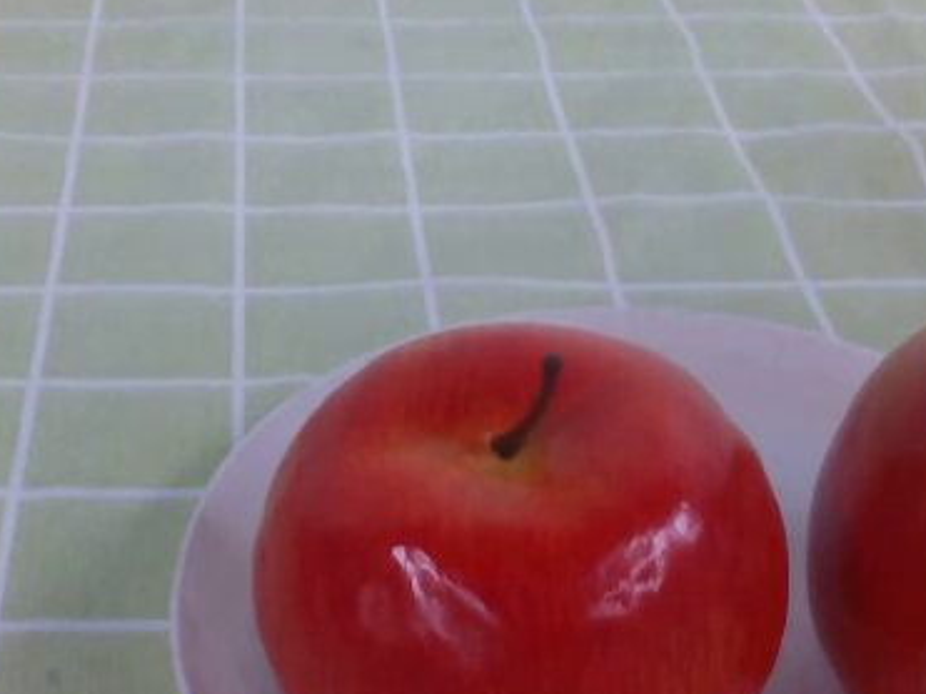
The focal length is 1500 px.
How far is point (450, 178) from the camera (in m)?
0.43
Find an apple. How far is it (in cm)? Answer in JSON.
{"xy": [520, 562], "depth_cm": 20.7}
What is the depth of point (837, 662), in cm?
25.1
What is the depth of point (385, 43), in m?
0.49
